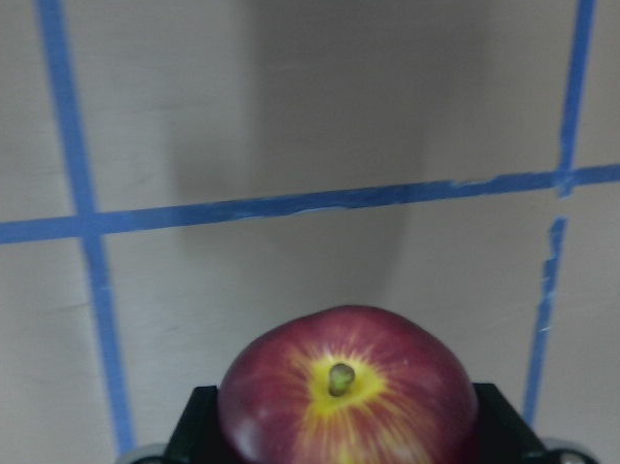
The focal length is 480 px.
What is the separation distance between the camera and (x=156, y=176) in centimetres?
21.8

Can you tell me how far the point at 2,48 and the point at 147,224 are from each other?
92mm

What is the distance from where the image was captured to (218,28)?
0.202 m

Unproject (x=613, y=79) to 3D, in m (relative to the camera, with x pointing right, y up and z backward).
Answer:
(0.150, 0.076, -0.238)

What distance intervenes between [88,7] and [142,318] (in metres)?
0.142

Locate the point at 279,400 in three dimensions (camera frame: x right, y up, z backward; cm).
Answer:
(-0.9, -4.7, -13.4)

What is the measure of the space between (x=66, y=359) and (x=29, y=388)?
2.5 cm

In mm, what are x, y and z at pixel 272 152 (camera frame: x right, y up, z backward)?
(-17, 37, -222)

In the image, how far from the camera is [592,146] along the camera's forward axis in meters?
0.248

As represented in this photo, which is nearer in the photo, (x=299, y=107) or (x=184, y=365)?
(x=299, y=107)

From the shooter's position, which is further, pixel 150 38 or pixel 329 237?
pixel 329 237

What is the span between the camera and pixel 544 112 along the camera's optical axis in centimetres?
23.8

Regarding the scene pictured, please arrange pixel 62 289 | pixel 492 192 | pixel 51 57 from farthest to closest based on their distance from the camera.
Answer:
pixel 492 192
pixel 62 289
pixel 51 57

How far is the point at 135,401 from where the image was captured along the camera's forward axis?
0.253m

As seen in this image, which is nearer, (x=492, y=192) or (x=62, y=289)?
(x=62, y=289)

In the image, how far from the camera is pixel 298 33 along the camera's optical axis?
20.8cm

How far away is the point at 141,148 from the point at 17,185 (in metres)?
0.057

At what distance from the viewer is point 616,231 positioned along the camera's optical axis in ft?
0.876

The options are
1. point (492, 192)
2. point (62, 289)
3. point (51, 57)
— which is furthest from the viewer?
point (492, 192)

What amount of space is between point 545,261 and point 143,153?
0.217m

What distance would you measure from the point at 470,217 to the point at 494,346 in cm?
8.4

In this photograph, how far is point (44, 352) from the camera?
0.236 metres

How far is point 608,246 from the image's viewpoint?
270mm
